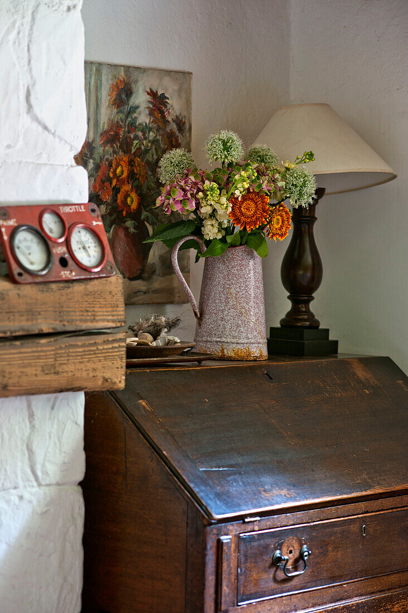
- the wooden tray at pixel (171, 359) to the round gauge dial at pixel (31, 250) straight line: 0.51 m.
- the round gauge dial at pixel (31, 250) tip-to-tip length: 0.09 m.
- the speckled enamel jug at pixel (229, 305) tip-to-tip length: 0.29 m.
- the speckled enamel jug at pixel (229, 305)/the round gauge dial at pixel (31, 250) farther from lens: The speckled enamel jug.
